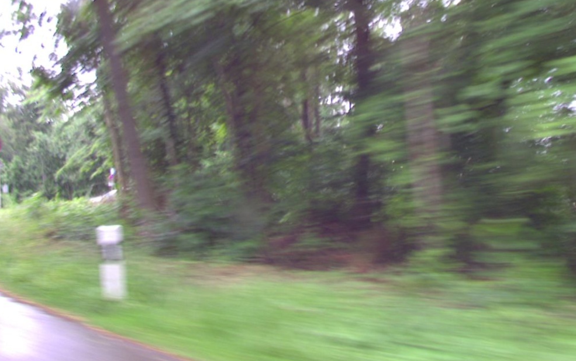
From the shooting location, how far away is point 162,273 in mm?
10359

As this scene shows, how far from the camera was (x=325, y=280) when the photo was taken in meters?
10.3

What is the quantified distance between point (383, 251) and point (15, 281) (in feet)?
21.5

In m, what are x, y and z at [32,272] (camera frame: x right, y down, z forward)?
(-4.75, 1.67, 11.02)

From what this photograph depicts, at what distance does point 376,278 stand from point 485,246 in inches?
102

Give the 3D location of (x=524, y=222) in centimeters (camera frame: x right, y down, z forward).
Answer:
(608, 104, 1479)

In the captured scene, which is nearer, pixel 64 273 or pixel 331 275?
pixel 64 273

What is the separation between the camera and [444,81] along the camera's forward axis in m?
9.74

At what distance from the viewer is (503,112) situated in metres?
19.4

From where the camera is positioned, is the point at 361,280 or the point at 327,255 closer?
the point at 361,280

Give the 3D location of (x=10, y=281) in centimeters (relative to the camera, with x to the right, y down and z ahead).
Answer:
(-463, 163, 988)

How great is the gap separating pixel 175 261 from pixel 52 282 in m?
2.49

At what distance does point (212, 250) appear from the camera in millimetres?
11920

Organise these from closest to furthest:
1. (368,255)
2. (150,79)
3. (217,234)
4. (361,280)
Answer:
(361,280) < (217,234) < (368,255) < (150,79)

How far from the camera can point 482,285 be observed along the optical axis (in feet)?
34.3

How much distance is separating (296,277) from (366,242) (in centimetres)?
232

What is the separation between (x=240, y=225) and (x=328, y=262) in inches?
78.0

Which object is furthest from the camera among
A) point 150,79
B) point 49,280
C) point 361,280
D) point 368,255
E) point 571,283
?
point 150,79

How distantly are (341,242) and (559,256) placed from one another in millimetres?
4773

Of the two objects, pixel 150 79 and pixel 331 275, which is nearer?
pixel 331 275

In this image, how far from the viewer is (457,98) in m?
11.0

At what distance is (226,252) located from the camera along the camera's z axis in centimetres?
1205

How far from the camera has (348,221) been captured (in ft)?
50.4
